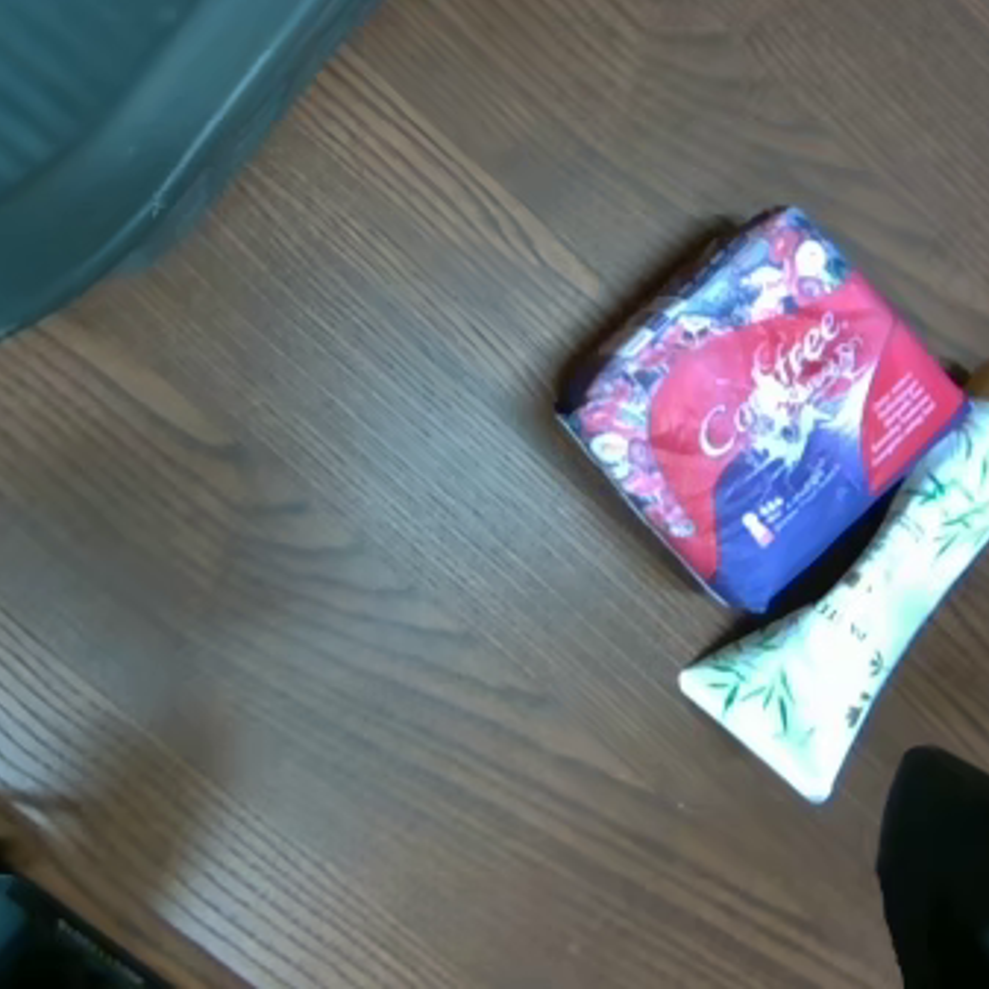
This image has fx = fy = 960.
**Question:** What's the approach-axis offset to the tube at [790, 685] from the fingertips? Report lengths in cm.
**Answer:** 24.9

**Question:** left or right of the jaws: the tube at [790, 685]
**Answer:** right

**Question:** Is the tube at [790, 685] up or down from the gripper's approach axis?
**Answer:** down

